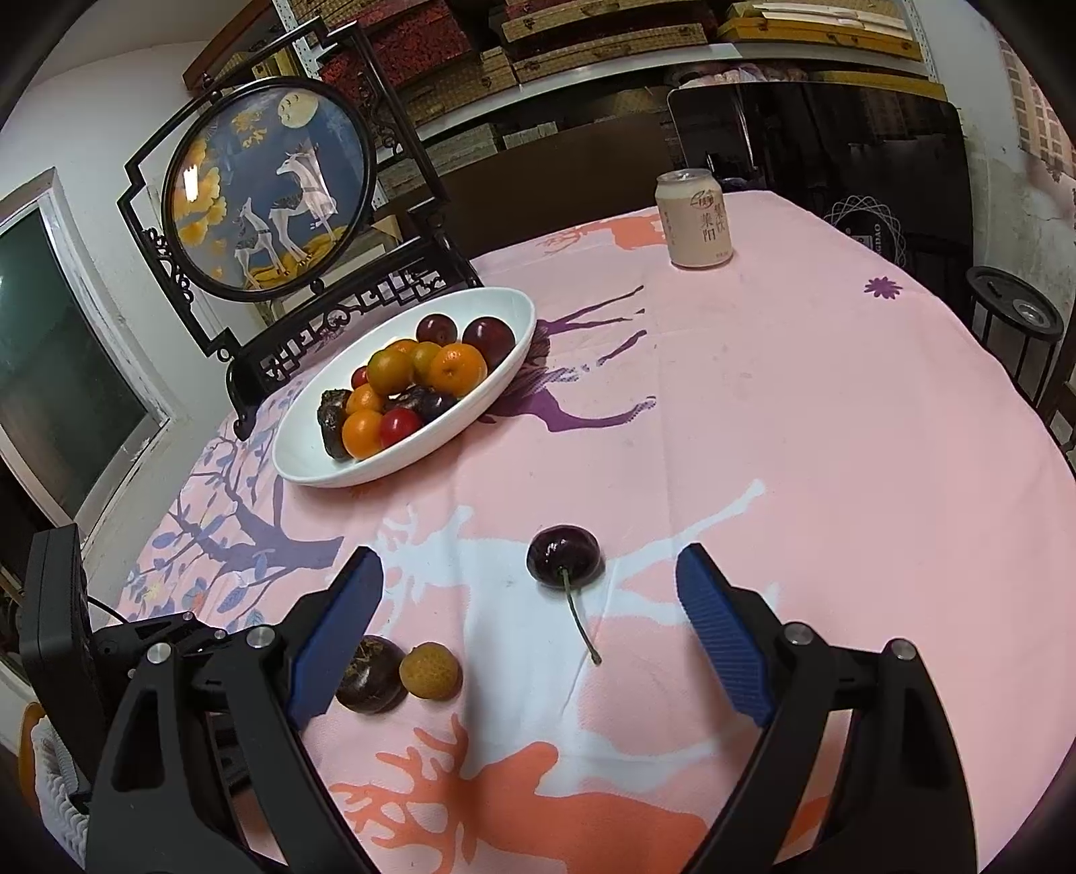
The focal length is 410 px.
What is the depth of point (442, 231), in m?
0.467
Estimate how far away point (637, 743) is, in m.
0.112
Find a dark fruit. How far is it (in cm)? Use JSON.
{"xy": [371, 687], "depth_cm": 14.4}
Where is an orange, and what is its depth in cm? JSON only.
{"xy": [457, 368], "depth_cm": 27.3}
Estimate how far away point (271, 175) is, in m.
0.360
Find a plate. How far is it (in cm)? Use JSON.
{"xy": [300, 459], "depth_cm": 31.3}
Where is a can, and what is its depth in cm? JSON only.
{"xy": [689, 198], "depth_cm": 29.9}
